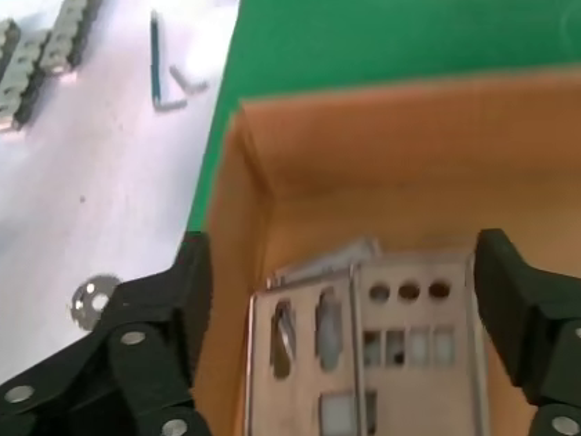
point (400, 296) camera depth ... 8.5 inches.
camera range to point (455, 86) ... 8.7 inches.
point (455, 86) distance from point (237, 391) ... 5.5 inches.
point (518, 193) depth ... 9.5 inches.
